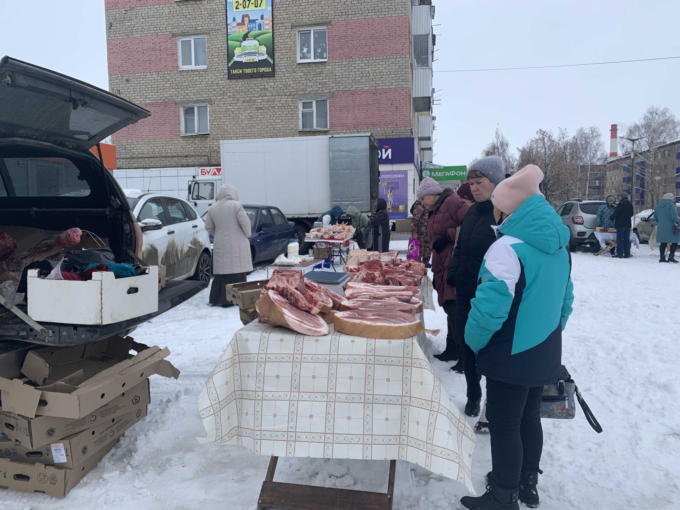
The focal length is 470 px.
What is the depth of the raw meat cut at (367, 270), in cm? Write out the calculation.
Opposite edges: (352, 279), (385, 279)
Physical size ~ 31.4 cm
Size in the image = 385 - 352 = 33 px
Distance from the camera = focal length * physical size / size in the image = 470 * 31.4 / 33 = 447.2 cm
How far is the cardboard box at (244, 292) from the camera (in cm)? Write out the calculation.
Opposite edges: (225, 287), (268, 281)
Physical size ~ 36.5 cm
Size in the image = sqrt((268 - 225)**2 + (287 - 281)**2) = 43 px
Distance from the camera = focal length * physical size / size in the image = 470 * 36.5 / 43 = 399.0 cm
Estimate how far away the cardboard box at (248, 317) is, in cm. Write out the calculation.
Opposite edges: (239, 315), (258, 315)
Physical size ~ 15.1 cm
Size in the image = 258 - 239 = 19 px
Distance from the camera = focal length * physical size / size in the image = 470 * 15.1 / 19 = 373.5 cm
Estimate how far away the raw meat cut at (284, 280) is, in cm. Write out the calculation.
Opposite edges: (265, 286), (305, 287)
Physical size ~ 26.2 cm
Size in the image = sqrt((305 - 265)**2 + (287 - 286)**2) = 40 px
Distance from the camera = focal length * physical size / size in the image = 470 * 26.2 / 40 = 307.9 cm
